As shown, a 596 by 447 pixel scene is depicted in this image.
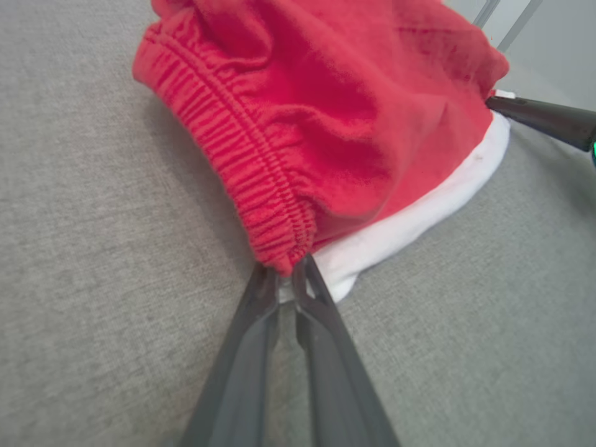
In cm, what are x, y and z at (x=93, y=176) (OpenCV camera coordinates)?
(-7.9, -1.8, 11.7)

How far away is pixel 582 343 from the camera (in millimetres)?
157

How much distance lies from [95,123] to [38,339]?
3.72 inches

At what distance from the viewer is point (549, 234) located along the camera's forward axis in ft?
0.657

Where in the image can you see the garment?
(329, 112)

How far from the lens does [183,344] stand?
0.311 ft

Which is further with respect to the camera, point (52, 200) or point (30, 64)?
point (30, 64)

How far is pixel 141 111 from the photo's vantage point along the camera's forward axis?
14.7 centimetres

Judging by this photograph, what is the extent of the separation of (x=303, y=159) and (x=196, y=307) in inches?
2.39

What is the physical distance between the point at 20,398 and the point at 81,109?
119 mm

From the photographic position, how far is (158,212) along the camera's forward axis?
0.118m

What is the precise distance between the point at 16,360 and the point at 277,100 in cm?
10.5

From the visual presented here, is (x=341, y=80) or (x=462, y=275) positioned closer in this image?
(x=341, y=80)

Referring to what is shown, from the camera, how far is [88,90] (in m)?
0.145

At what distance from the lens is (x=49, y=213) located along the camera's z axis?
4.05 inches

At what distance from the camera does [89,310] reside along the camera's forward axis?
0.091 meters

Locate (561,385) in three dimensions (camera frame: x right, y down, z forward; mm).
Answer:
(123, 76, 135)

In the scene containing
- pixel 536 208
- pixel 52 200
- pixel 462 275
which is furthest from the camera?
pixel 536 208
